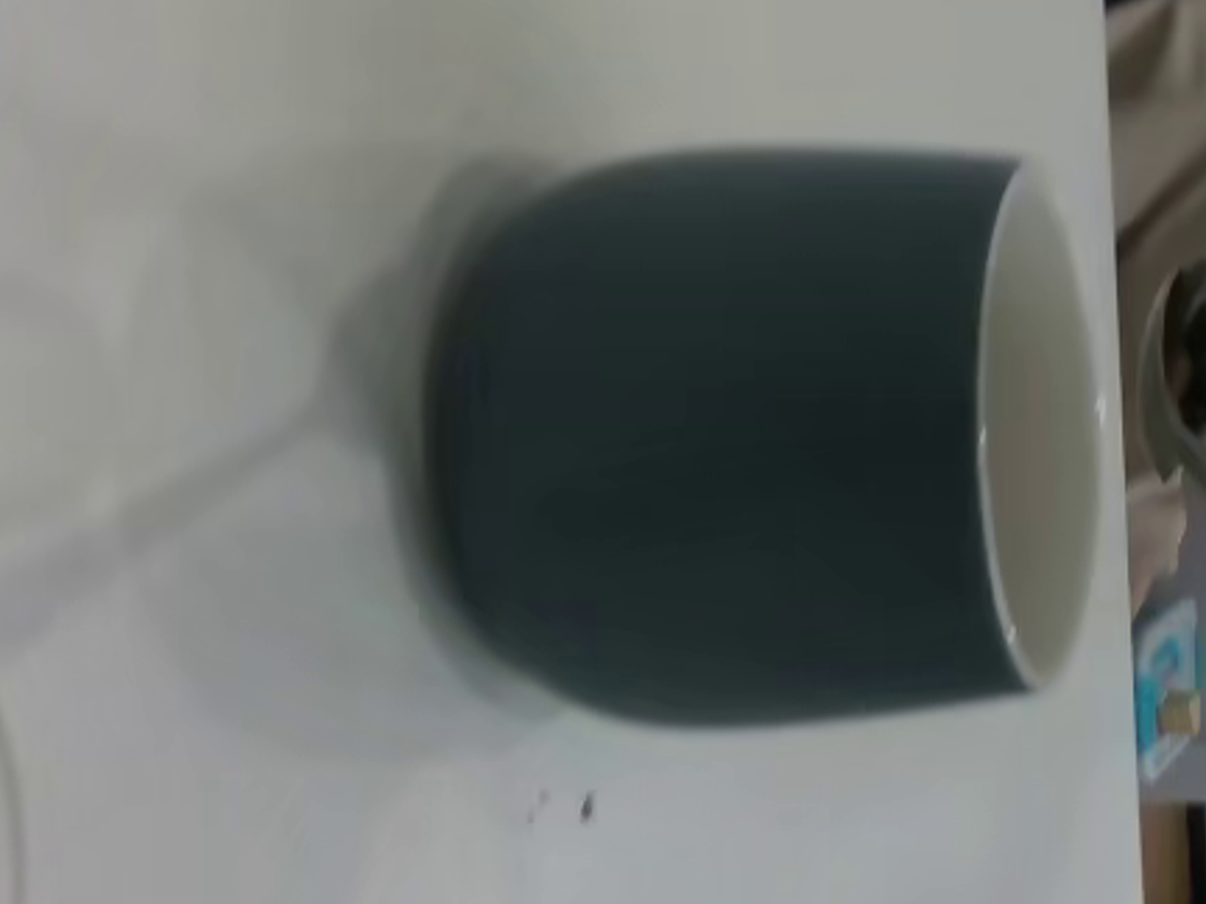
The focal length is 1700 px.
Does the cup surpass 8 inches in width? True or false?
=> False.
